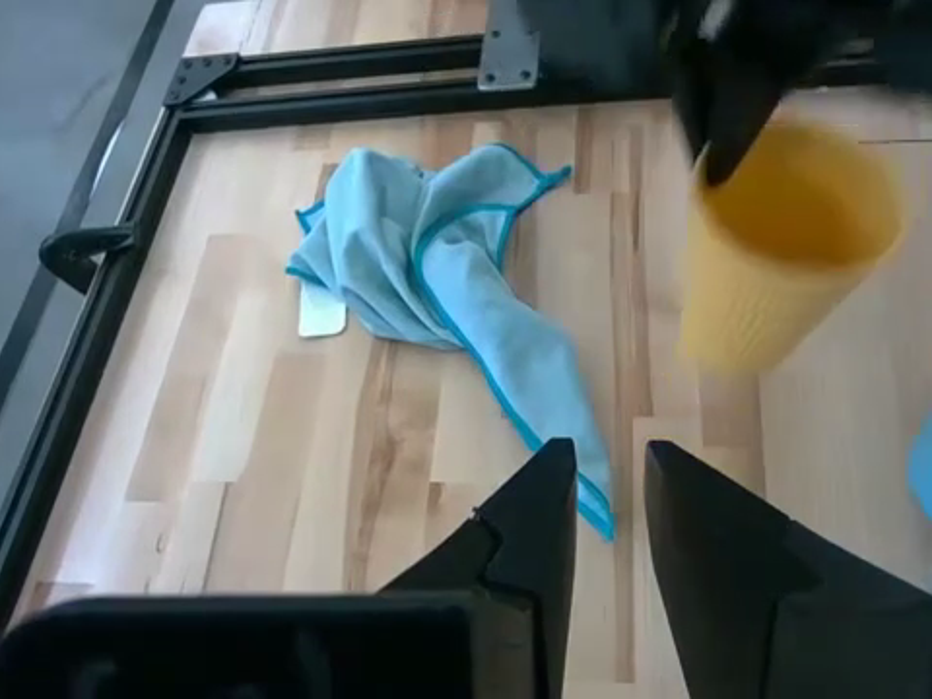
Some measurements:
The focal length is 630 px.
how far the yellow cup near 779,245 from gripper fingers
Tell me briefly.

The gap from the gripper tips to the yellow cup near 779,245 is around 23.5 centimetres.

